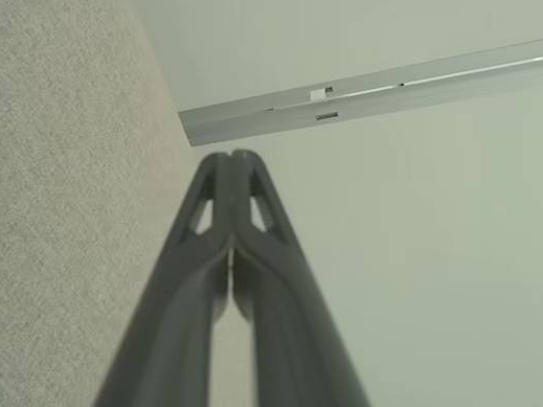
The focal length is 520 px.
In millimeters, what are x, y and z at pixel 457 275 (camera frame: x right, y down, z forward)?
(354, 134, 1040)

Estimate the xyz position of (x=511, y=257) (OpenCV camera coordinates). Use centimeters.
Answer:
(44.0, 9.6, 100.9)

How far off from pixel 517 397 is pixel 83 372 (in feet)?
4.073

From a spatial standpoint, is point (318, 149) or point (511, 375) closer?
point (318, 149)

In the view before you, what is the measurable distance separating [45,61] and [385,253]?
33.59 inches

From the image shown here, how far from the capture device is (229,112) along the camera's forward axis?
0.822 metres

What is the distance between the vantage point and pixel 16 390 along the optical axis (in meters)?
0.207

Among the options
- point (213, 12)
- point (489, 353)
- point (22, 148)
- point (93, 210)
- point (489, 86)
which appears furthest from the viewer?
point (489, 353)

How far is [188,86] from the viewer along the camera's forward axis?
0.788m

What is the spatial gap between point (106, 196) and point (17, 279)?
8.8 cm

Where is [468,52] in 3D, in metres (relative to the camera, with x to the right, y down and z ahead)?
(0.286, -0.220, 0.753)

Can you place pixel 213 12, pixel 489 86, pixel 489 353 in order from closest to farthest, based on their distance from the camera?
pixel 213 12, pixel 489 86, pixel 489 353

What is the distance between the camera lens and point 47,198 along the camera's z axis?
236mm

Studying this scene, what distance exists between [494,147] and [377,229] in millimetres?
246

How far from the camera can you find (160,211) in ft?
1.208

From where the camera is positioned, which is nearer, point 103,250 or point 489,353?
point 103,250

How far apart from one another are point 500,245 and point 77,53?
900mm

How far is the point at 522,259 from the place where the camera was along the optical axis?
3.314 ft

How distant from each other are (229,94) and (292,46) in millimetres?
126

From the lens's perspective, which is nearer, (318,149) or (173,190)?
(173,190)

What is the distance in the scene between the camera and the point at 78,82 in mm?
277

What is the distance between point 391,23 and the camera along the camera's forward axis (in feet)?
2.378

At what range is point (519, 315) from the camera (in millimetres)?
1096
